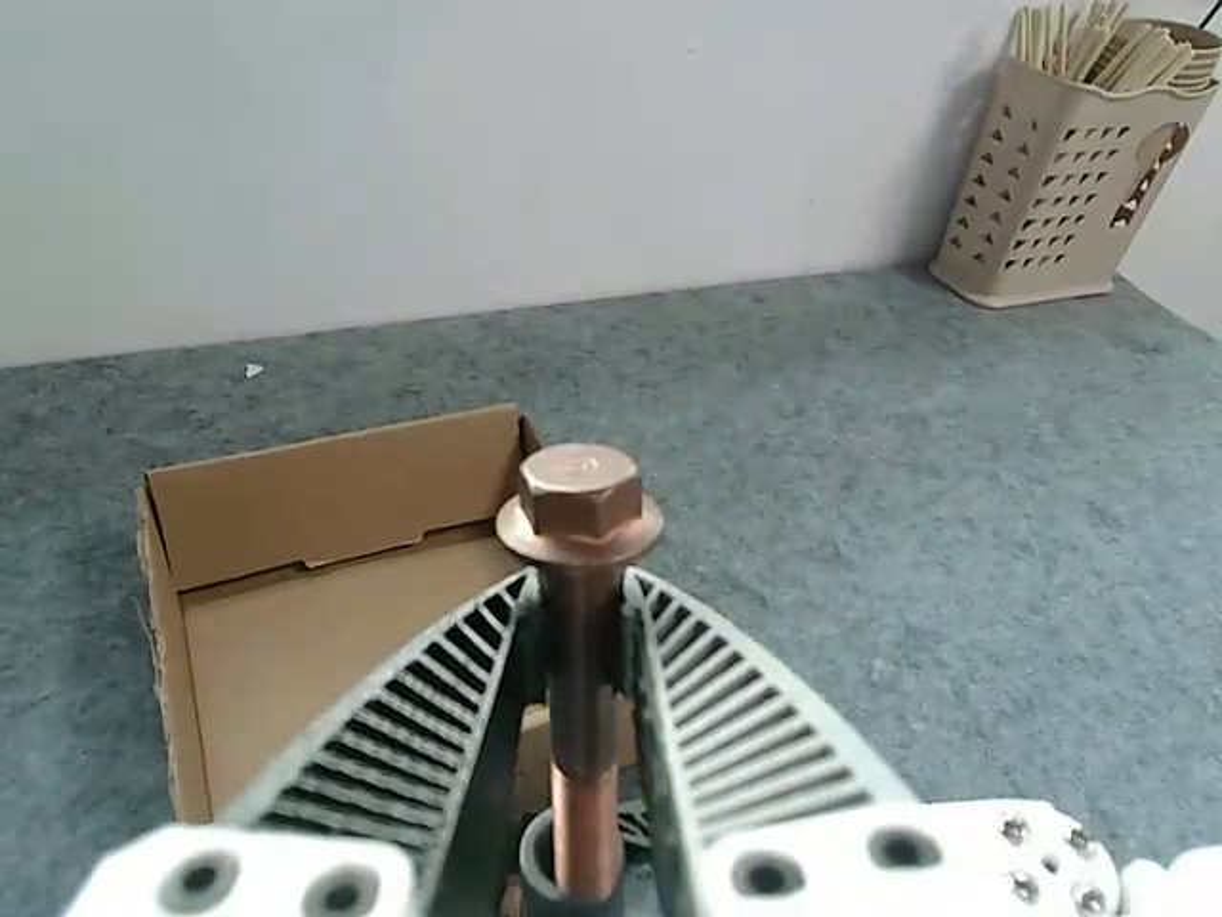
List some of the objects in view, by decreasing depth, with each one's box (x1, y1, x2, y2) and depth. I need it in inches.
- beige plastic basket: [930, 57, 1218, 308], 22.3 in
- open cardboard box: [137, 405, 550, 821], 14.0 in

